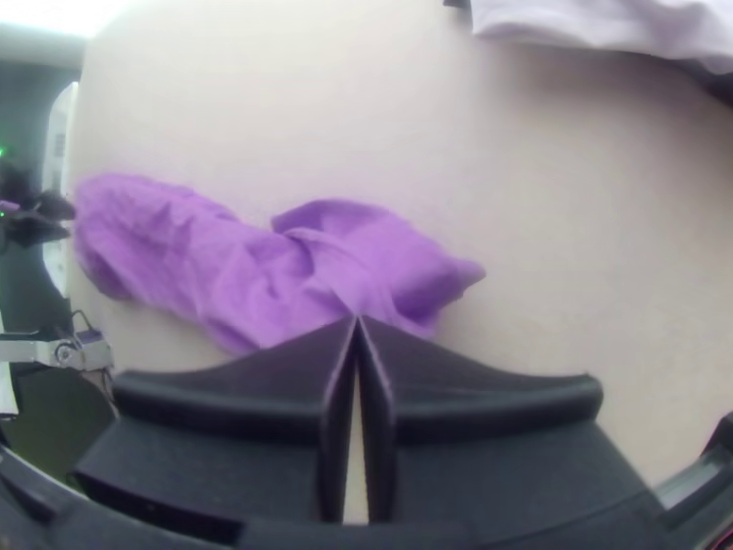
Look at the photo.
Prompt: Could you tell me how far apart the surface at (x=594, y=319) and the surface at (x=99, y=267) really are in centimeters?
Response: 48.6 cm

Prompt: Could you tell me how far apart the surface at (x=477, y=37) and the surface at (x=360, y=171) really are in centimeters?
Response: 12.0 cm

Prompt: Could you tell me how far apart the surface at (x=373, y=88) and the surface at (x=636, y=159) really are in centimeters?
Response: 18.0 cm

